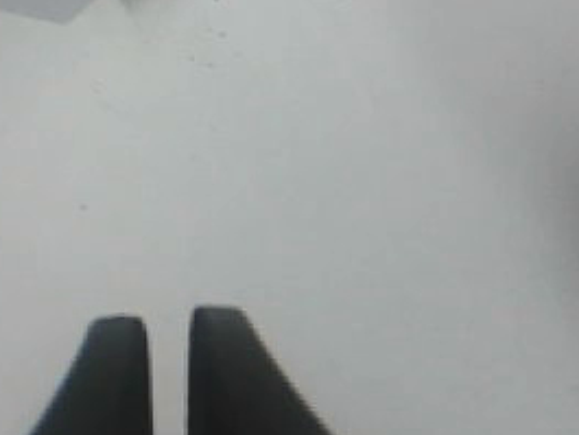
Prompt: Tell which is farther away: pixel column 53, row 250 or pixel column 175, row 348.
Response: pixel column 53, row 250

Prompt: How far from the camera would you say pixel column 221, row 337 is? Use centimetres. Just the number.
Response: 11.1

Prompt: Give me the range from the camera to pixel column 529, row 171. Use centimetres. Just the number.
Response: 19.4

Prompt: Find the distance between pixel column 400, row 353 and the camera. Use centimetres. Just the number.
Response: 20.4

Prompt: So how far away from us is pixel column 55, row 427 in this picture? Use centimetres. Just the number.
Response: 9.2

Prompt: how far away is pixel column 105, row 38 from the camera in this shot
Use centimetres. Just the number.
Response: 24.7

Prompt: I want to know how far pixel column 53, row 250 is from pixel column 55, row 427. Use centimetres. Just the number.
Response: 16.1

